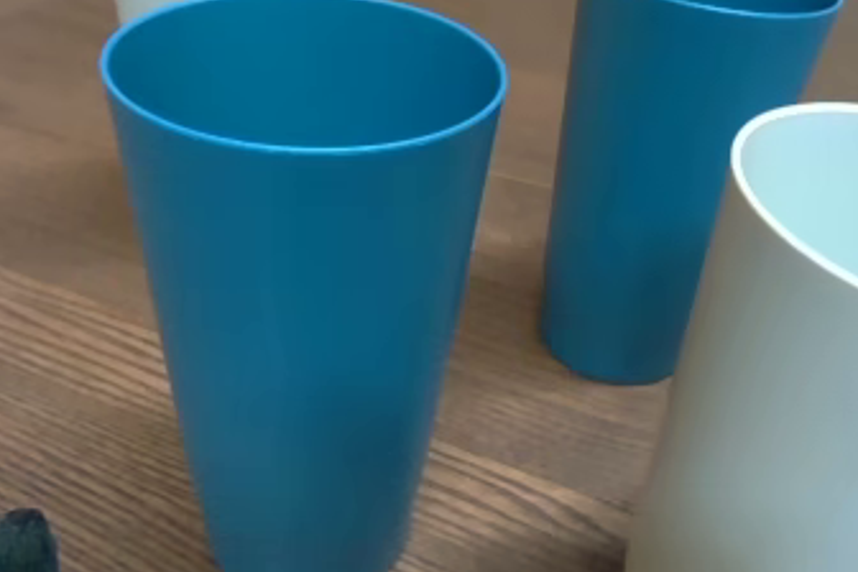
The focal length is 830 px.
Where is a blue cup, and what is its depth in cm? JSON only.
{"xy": [307, 100], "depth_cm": 23.6}
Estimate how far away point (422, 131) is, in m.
0.227
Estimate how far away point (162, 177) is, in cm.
16.4
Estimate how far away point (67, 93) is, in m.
0.514
